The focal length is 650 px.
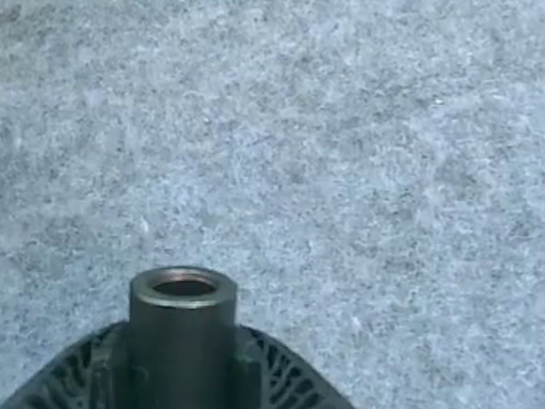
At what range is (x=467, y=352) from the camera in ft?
0.550

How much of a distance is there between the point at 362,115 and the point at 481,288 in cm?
5.6

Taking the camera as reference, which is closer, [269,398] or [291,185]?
[269,398]

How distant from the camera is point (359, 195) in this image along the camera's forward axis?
17.9 centimetres

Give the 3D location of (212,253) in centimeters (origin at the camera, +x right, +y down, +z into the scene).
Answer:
(-1.7, 1.4, 18.2)

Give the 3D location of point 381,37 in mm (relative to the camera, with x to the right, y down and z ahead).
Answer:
(30, -47, 186)

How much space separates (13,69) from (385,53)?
0.361 feet

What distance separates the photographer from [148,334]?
0.369ft

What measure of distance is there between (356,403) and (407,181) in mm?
60

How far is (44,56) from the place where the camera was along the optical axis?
19.7cm

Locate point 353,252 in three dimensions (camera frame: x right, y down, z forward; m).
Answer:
(0.022, 0.013, 0.177)

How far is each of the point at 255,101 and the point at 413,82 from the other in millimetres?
44

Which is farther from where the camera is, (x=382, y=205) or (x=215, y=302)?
(x=382, y=205)

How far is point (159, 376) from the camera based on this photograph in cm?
11.3

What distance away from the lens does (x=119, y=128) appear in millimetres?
190

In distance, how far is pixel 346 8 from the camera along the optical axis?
18.9 cm

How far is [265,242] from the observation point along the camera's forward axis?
0.181 metres

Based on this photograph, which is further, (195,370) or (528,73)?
(528,73)

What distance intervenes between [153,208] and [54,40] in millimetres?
61

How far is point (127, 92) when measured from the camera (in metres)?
0.191
